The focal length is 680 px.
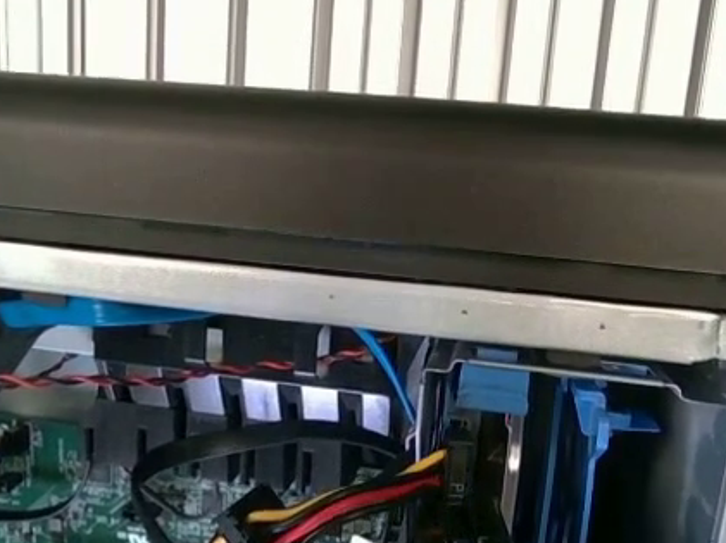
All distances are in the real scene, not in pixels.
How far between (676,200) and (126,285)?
0.118 metres

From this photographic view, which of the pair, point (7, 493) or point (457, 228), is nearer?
point (457, 228)

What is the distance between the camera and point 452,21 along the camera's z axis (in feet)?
1.014

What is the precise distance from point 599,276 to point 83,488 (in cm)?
30.0

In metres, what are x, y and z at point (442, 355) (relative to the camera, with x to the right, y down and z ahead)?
(0.019, 0.021, 0.163)

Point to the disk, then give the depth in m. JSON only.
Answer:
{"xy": [514, 399], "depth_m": 0.150}

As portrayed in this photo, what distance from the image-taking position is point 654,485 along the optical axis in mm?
187

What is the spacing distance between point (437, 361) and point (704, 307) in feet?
0.197

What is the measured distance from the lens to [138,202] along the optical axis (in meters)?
0.151

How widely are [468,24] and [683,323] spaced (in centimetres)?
21.4

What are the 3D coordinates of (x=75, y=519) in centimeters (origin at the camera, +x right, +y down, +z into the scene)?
(-14.7, 12.7, 34.3)

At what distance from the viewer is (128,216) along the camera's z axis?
0.151 metres

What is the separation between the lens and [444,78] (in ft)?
1.024

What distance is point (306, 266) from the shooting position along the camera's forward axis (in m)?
0.147

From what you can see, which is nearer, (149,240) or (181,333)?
(149,240)

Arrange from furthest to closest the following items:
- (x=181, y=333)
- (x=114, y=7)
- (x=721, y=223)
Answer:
1. (x=114, y=7)
2. (x=181, y=333)
3. (x=721, y=223)

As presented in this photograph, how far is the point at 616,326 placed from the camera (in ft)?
0.440

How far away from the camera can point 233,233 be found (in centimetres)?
14.8
